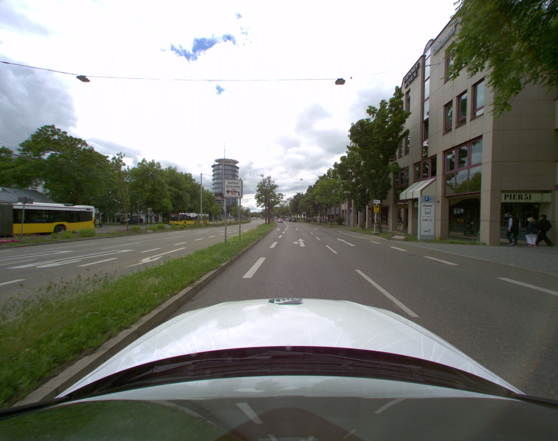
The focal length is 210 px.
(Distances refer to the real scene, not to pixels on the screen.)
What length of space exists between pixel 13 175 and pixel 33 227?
432 inches

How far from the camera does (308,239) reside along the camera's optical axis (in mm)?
15555

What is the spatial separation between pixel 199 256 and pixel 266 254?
3052 mm

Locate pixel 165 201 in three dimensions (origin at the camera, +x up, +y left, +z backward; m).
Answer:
(4.14, 27.00, -48.06)

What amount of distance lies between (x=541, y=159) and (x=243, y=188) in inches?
644

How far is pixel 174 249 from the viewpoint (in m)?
11.1

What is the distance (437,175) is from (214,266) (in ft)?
57.6

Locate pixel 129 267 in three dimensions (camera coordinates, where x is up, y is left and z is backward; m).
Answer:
(-1.55, 4.96, -6.74)

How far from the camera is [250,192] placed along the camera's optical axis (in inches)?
463

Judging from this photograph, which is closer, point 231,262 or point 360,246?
point 231,262

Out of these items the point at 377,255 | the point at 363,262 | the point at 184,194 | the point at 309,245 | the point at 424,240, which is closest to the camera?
the point at 363,262

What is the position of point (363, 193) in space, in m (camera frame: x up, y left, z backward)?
(2.93, -9.35, -24.15)

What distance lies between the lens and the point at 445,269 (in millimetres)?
6247

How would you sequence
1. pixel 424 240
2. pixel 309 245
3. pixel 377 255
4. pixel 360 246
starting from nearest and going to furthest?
pixel 377 255 < pixel 360 246 < pixel 309 245 < pixel 424 240

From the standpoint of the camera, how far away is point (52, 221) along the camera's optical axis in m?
21.1

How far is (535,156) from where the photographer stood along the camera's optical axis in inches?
448

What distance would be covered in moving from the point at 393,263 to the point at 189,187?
63.9 meters

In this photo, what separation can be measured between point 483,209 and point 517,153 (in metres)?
3.37

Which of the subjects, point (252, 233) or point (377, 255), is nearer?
point (377, 255)

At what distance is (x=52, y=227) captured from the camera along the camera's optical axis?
67.2 feet

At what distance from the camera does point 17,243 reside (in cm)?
1294

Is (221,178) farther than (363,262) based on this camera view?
Yes

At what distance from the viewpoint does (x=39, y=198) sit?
2512 cm
